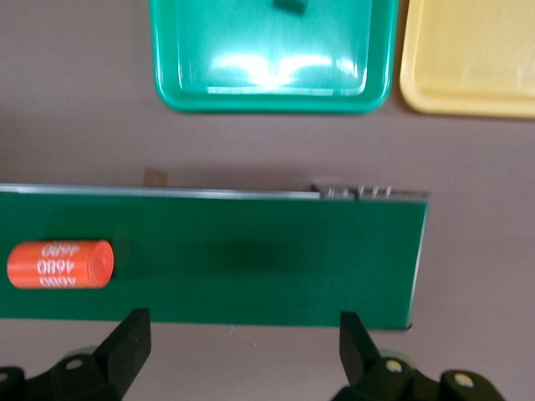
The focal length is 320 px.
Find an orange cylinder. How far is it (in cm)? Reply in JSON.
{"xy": [47, 263], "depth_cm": 30.5}
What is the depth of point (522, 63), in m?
0.359
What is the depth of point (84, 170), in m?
0.389
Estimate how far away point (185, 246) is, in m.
0.337
